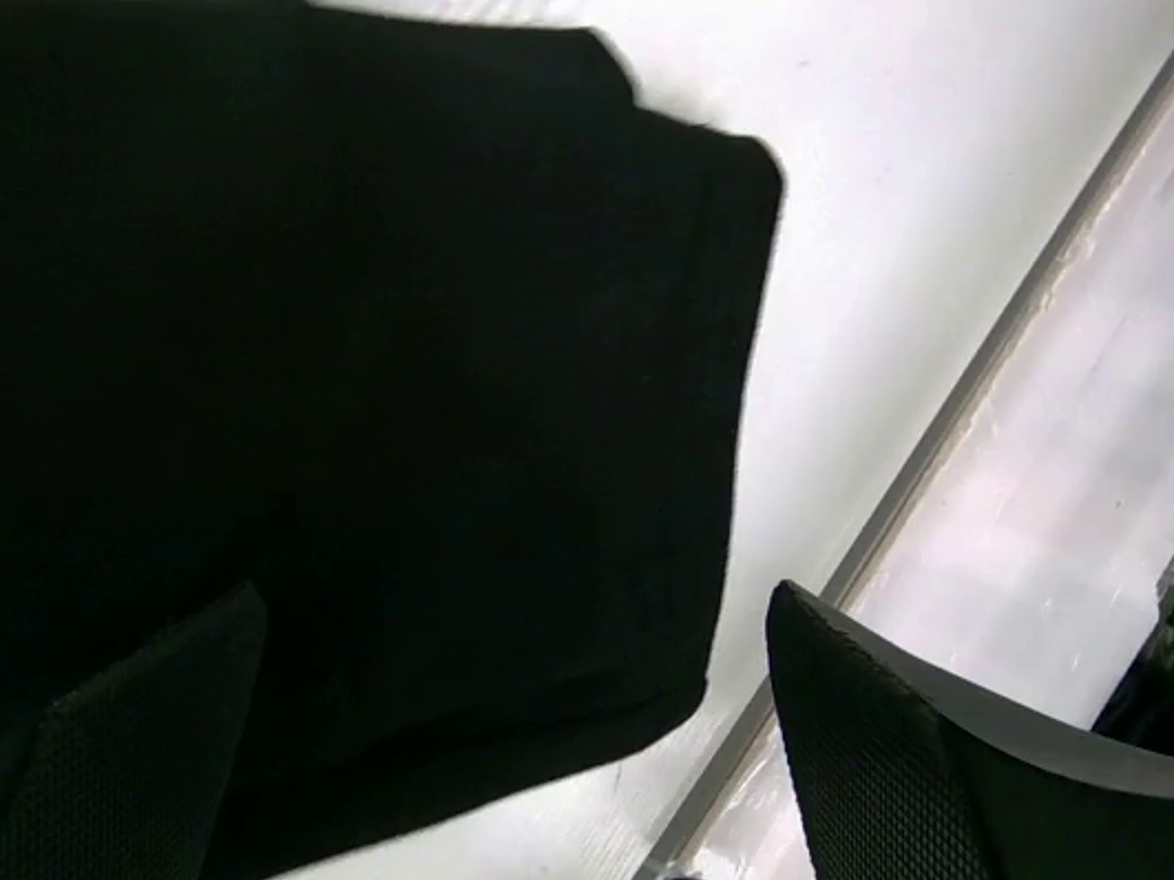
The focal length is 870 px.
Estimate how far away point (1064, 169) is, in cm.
34.3
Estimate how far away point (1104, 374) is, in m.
0.45
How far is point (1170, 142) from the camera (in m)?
0.38
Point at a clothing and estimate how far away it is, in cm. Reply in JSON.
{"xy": [339, 315], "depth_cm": 15.1}
